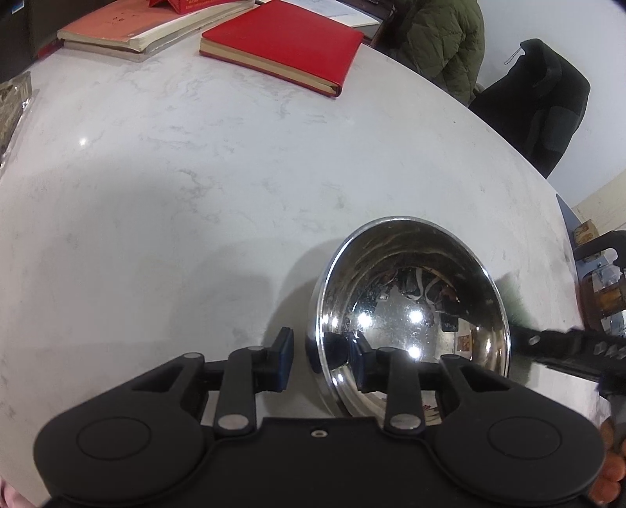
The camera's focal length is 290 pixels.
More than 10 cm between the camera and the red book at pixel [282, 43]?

yes

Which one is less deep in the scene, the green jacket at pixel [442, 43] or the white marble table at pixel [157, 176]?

the white marble table

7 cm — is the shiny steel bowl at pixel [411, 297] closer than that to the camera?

no

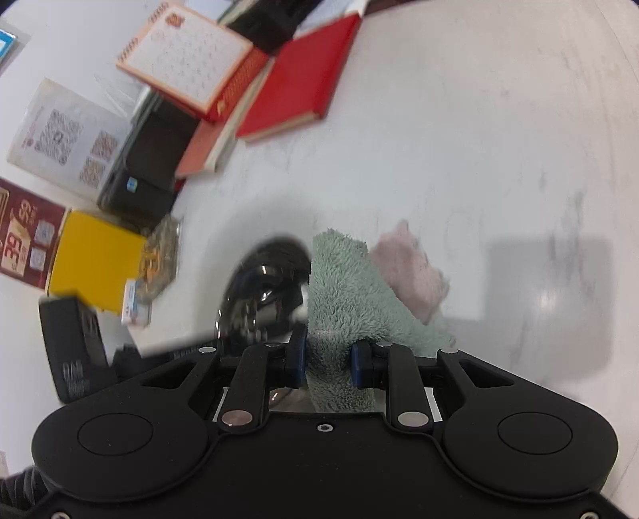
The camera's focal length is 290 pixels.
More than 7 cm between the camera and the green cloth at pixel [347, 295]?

yes

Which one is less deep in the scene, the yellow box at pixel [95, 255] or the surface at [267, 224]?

the surface at [267, 224]

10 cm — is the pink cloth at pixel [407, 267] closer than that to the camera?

no

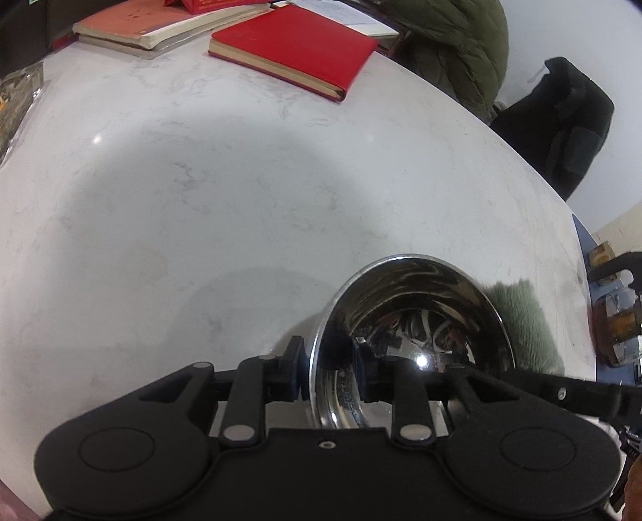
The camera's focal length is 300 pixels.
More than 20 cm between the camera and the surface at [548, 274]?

yes

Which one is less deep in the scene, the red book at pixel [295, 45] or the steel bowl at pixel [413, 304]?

the steel bowl

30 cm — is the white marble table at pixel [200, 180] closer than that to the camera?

yes

